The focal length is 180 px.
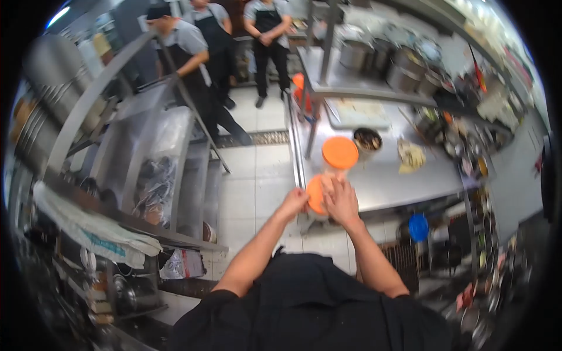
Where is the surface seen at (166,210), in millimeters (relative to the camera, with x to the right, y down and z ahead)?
(-519, 155, 683)

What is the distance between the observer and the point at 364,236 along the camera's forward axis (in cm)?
42.4

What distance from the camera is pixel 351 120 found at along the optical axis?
0.88 metres

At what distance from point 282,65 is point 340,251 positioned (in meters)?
1.99

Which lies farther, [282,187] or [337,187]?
[282,187]

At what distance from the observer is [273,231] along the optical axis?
1.613 feet

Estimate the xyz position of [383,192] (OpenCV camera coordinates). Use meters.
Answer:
(0.501, 0.080, 0.777)

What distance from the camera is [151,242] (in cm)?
52.8

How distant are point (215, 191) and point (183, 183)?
0.927ft

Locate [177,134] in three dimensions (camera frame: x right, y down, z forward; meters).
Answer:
(-0.568, -0.229, 0.854)

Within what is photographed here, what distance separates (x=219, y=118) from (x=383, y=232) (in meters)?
2.16

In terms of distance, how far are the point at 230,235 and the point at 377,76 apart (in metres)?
1.48

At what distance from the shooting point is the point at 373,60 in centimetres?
50.2

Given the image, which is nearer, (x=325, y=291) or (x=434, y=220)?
(x=325, y=291)

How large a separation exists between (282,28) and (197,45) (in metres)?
0.86

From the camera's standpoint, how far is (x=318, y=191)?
0.60 metres

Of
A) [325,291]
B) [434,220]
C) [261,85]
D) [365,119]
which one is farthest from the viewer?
[261,85]

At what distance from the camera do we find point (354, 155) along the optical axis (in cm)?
65.0

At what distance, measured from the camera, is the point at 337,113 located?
92.2 cm

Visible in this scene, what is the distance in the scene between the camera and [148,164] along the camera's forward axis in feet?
2.41

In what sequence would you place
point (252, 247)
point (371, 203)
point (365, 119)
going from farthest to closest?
point (365, 119), point (371, 203), point (252, 247)

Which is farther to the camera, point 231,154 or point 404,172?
point 231,154

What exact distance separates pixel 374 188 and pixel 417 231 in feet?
3.32
